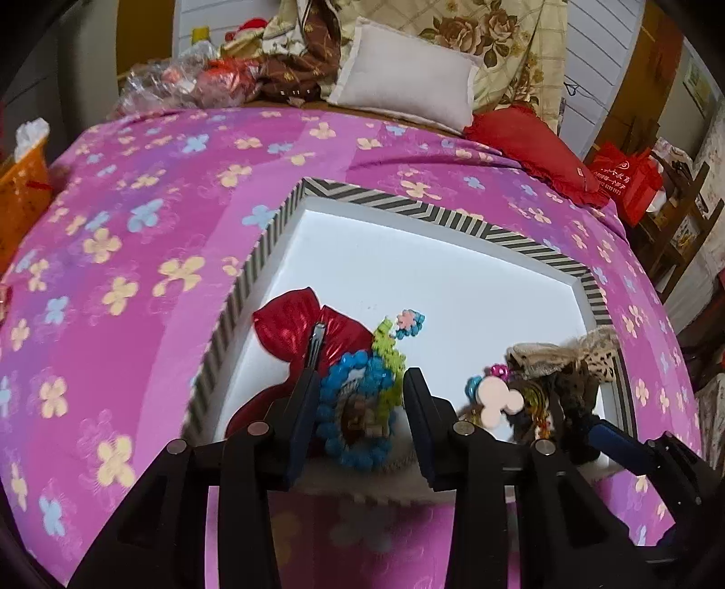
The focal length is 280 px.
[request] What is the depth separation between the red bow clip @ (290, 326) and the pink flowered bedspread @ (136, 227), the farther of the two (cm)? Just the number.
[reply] 3.6
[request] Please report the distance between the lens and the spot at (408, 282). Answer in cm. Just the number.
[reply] 21.9
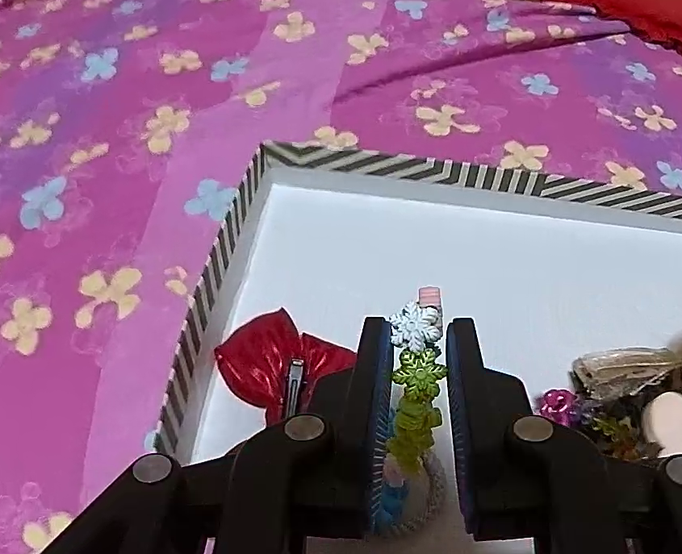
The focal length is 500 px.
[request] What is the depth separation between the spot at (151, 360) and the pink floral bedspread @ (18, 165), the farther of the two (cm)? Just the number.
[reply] 8.5
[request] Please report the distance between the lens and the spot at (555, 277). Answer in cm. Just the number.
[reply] 28.1
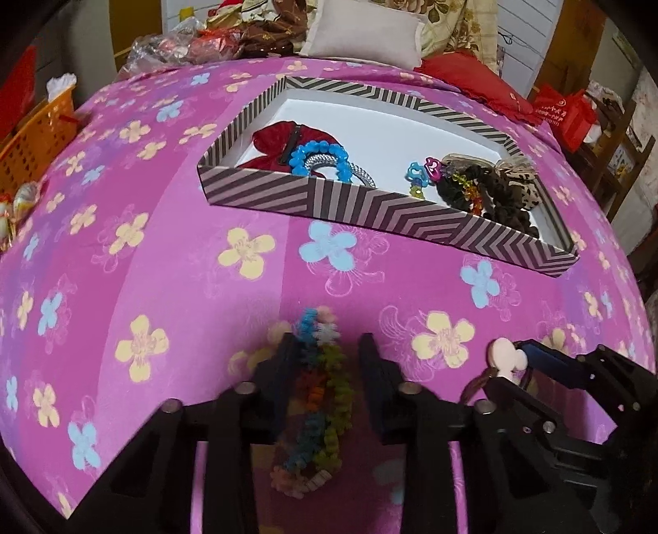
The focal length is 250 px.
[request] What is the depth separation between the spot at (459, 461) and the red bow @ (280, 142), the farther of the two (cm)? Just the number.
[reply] 9.6
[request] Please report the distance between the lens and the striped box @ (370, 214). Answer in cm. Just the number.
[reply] 15.7
